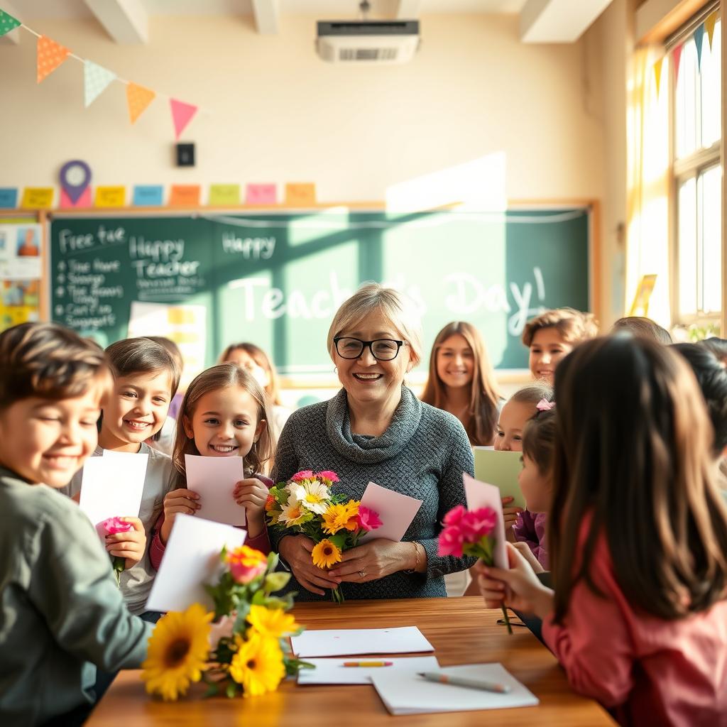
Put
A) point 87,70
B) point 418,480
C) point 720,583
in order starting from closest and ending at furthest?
point 720,583
point 418,480
point 87,70

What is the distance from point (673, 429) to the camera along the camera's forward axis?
44.5 inches

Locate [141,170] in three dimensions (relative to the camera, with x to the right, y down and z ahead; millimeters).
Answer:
(-1313, -1145, 4770)

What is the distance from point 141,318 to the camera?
191 inches

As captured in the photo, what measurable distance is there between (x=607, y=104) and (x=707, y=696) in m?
4.20

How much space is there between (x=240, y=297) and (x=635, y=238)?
229 cm

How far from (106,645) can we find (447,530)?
0.58 meters

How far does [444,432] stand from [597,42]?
11.9 ft

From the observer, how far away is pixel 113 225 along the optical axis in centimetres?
482

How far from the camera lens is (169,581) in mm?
1239

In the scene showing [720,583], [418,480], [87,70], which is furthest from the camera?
[87,70]

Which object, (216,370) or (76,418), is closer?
(76,418)

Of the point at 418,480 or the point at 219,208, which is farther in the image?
the point at 219,208

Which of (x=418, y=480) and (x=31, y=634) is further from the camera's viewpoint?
(x=418, y=480)

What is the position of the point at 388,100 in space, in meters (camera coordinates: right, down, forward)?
(0.15, -1.57, 4.80)

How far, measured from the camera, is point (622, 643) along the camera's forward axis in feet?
3.68

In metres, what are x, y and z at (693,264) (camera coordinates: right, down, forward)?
(1.71, -0.51, 4.17)

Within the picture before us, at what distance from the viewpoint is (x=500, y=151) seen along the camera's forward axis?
482 centimetres

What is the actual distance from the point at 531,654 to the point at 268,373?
2.80 m

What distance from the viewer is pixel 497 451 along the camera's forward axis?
2.06 meters

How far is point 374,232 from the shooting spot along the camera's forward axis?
4.84m

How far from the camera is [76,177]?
4746 millimetres

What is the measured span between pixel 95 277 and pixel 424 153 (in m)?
2.11
